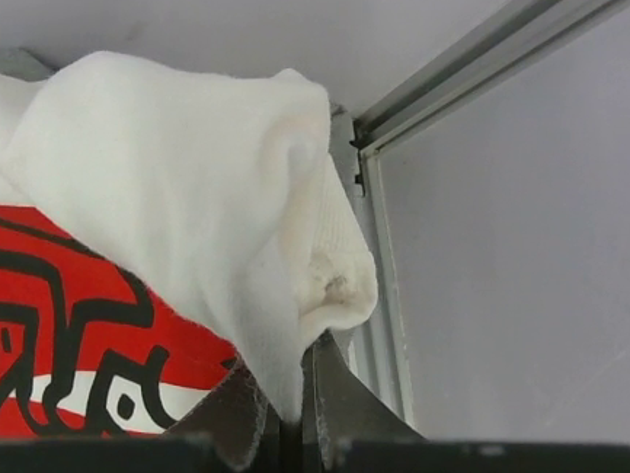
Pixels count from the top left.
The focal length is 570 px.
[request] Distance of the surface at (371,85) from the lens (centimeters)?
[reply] Roughly 42.7 cm
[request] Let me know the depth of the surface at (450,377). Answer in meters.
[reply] Roughly 0.443 m
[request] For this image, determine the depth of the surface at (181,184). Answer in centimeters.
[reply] Roughly 12.1 cm
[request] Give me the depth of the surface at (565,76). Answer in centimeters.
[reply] Roughly 34.0 cm
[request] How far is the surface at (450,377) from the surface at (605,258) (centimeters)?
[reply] Roughly 16.6 cm
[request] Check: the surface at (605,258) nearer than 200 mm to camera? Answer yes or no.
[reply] No
